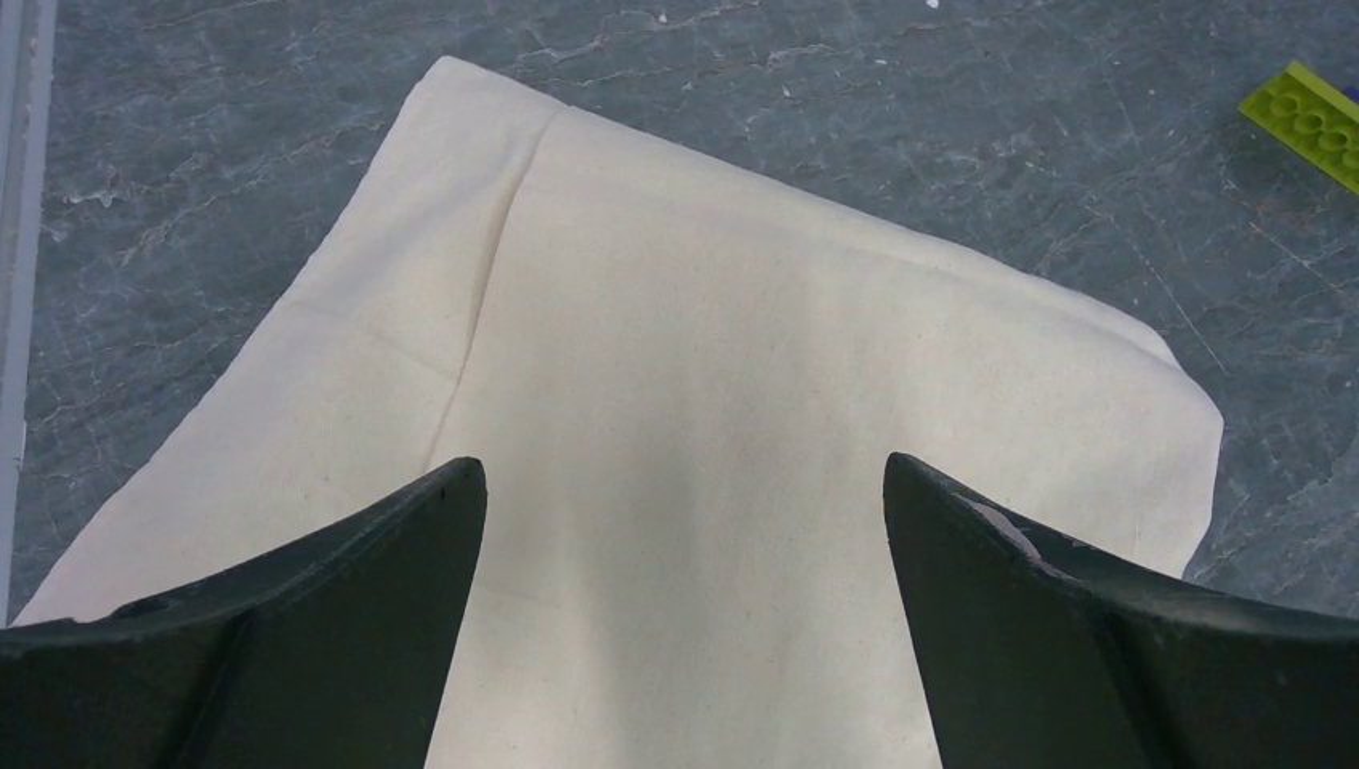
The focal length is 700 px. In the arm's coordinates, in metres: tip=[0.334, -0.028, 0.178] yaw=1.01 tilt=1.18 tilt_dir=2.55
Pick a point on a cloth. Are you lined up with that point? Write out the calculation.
Cloth: pixel (582, 311)
Spot straight below the gripper: (665, 518)
Offset right in the picture ≈ -0.030 m
Offset up in the picture ≈ 0.070 m
Picture right, in the arm's axes = (cos(yaw), sin(yaw)) = (cos(1.01), sin(1.01)) = (0.532, 0.847)
Picture up, in the arm's axes = (-sin(yaw), cos(yaw)) = (-0.847, 0.532)
Move = offset right · picture right + offset up · picture up = -0.030 · (0.532, 0.847) + 0.070 · (-0.847, 0.532) = (-0.075, 0.012) m
New position = tip + move = (0.334, -0.028) + (-0.075, 0.012) = (0.259, -0.016) m
Length of the move = √((-0.075)² + 0.012²) = 0.076 m
Lined up (within 0.02 m)? 0.076 ≥ 0.02, so no
